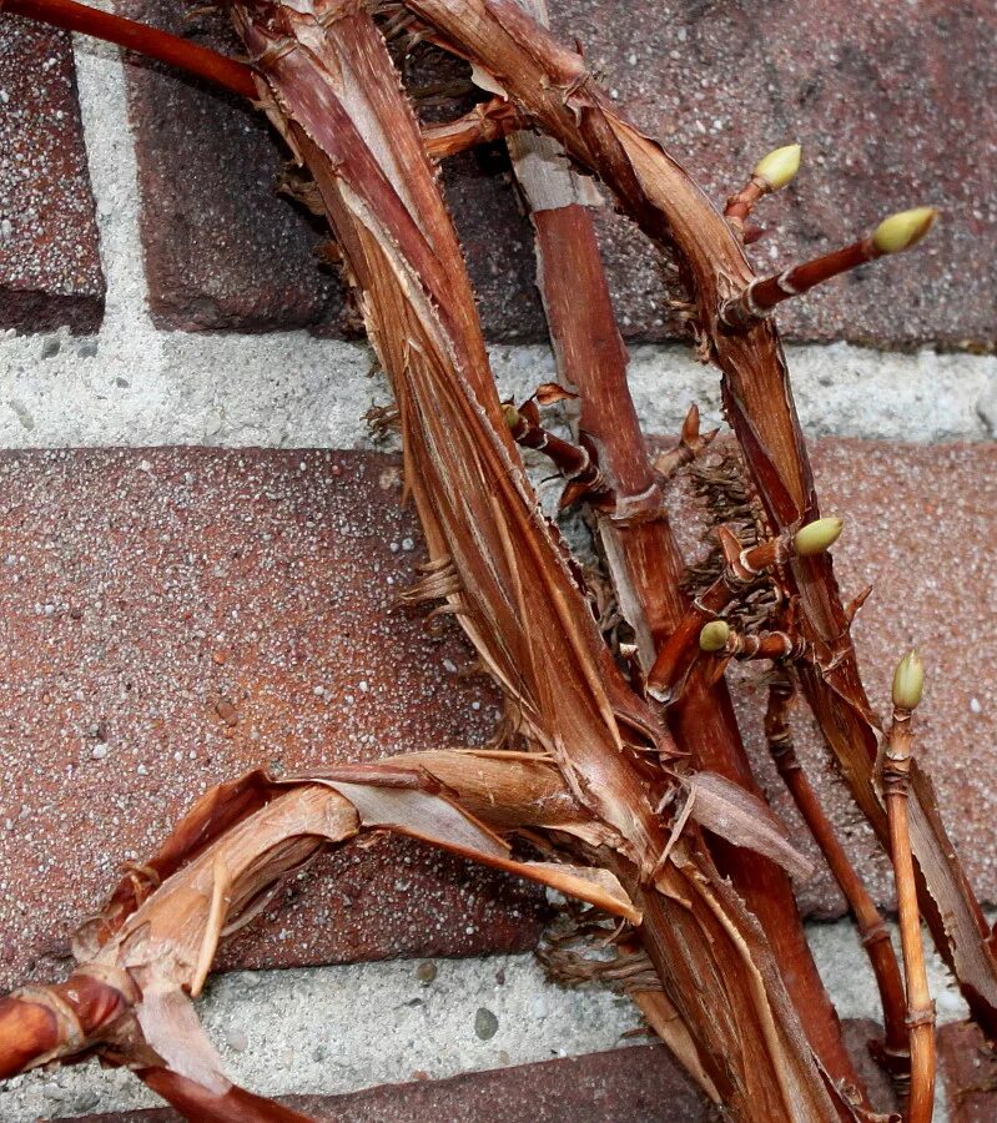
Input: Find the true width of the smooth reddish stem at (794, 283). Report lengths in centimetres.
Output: 0.3 cm
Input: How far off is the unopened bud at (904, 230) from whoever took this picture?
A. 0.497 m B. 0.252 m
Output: B. 0.252 m
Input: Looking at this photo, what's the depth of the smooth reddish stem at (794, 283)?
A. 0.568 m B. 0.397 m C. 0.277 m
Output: C. 0.277 m
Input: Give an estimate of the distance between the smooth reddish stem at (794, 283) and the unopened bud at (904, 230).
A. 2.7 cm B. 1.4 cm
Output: A. 2.7 cm
